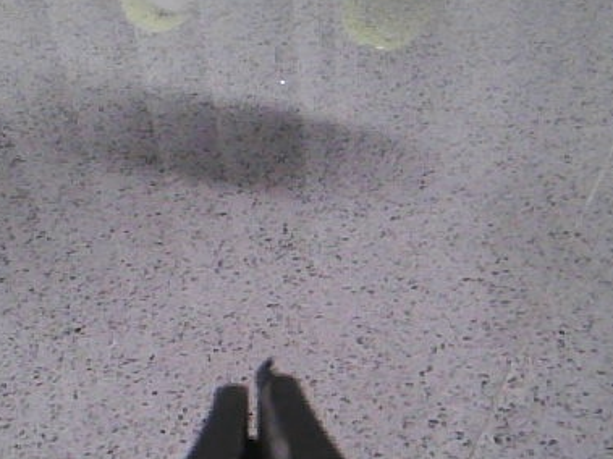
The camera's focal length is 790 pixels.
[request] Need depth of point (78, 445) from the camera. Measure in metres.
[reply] 0.287 m
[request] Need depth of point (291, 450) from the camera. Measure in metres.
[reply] 0.091 m
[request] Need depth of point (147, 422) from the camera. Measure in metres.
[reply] 0.294 m
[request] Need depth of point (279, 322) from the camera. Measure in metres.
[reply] 0.332 m
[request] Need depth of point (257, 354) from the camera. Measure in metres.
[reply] 0.319 m
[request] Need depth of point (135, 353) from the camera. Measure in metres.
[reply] 0.321 m
